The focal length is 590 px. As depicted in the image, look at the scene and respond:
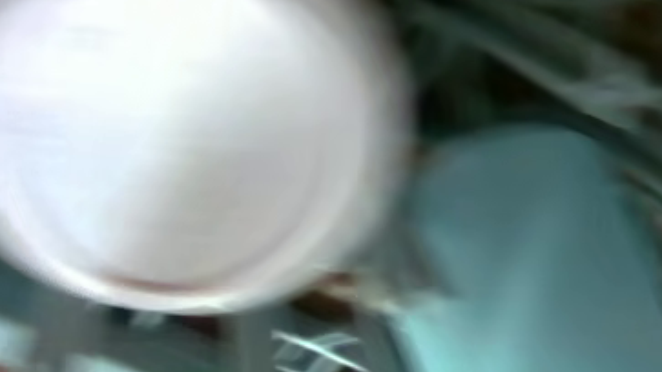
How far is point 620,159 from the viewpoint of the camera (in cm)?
20.5

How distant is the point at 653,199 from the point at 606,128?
3.9 cm

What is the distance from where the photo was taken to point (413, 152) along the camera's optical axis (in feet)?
0.633

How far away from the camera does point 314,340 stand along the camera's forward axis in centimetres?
21.7

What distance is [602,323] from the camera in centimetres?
15.2

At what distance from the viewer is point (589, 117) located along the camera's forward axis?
19.7 centimetres

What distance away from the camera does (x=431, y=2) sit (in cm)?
17.3

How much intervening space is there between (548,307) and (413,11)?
9.2cm

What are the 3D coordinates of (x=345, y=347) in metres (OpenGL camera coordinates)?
(0.006, -0.061, -0.220)

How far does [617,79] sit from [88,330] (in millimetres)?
189

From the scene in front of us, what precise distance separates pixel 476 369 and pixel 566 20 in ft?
0.357

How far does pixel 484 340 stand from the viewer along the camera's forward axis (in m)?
0.158

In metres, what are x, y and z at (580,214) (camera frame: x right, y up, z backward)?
(0.073, -0.008, -0.169)

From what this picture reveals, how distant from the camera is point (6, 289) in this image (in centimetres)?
17.9

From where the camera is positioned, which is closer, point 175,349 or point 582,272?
point 582,272

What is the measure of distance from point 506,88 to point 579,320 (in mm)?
76

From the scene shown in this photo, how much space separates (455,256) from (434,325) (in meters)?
0.021

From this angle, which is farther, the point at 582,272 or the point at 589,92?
the point at 589,92

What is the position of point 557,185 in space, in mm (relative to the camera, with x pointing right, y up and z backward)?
(68, 0, -174)

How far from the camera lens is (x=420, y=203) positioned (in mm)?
185
